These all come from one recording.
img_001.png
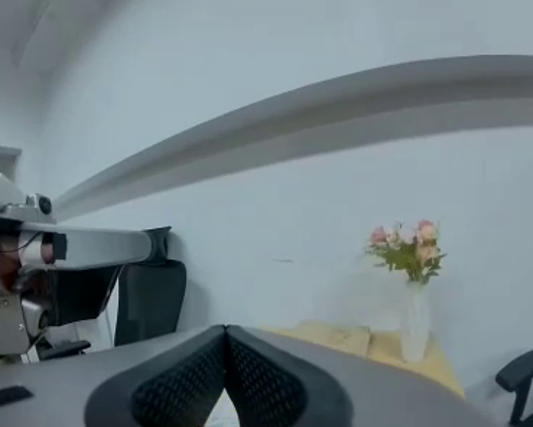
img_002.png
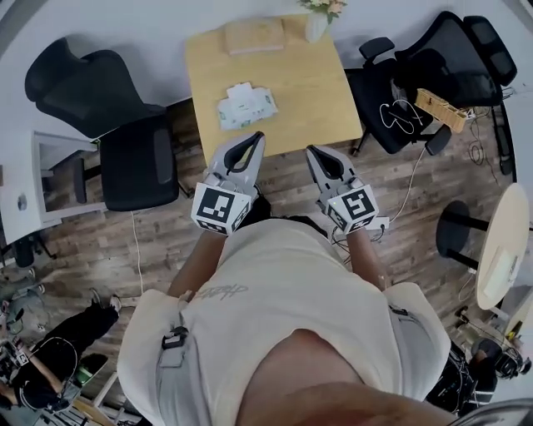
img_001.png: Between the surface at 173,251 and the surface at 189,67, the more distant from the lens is the surface at 173,251.
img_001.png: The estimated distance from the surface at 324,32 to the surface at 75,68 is 79 inches.
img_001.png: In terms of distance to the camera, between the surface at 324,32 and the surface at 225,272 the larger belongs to the surface at 225,272.
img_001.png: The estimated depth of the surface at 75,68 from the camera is 49 inches.
